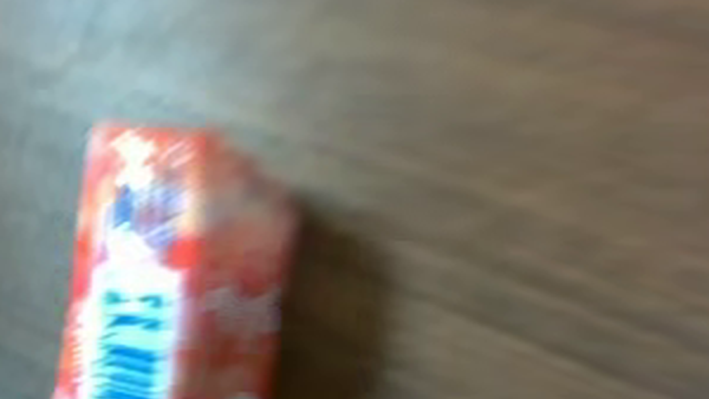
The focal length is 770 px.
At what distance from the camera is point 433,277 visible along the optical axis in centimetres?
17.3

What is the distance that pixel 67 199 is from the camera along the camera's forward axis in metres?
0.192

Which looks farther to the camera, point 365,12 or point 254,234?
point 365,12

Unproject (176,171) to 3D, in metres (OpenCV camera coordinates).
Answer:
(-0.031, -0.005, 0.130)

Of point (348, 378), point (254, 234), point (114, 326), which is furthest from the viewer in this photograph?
point (348, 378)

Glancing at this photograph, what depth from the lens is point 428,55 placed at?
18.0 cm

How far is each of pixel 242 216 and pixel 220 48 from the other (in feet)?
0.207

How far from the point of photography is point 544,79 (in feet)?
0.575

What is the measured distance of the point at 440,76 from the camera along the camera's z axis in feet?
0.588

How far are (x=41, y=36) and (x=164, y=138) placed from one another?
3.74 inches

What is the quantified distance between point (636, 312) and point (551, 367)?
1.9 centimetres

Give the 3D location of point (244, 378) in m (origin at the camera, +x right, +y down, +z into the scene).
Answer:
(-0.022, 0.036, 0.153)

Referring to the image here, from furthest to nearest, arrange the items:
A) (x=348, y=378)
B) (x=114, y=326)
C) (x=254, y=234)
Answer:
(x=348, y=378)
(x=254, y=234)
(x=114, y=326)

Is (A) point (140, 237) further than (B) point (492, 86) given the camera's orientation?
No

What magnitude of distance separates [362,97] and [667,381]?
0.278 feet

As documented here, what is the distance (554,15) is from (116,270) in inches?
4.29

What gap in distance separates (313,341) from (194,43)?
0.080m

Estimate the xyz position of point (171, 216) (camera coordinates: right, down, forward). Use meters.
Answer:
(-0.031, 0.003, 0.128)

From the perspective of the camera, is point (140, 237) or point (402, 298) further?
point (402, 298)

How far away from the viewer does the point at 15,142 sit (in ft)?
0.649

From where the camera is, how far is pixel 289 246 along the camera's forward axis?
177 millimetres

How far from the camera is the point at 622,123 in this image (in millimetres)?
171

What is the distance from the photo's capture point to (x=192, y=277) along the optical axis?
128 mm
